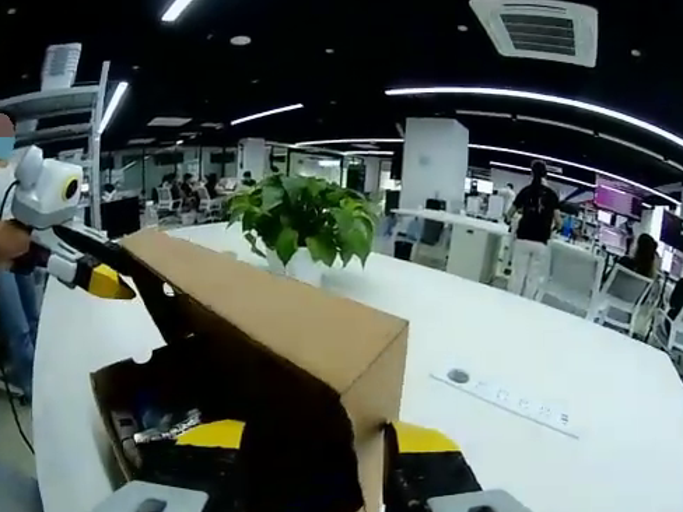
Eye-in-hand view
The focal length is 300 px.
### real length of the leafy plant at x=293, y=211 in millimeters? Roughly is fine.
355

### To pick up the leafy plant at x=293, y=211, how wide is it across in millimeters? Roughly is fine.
155

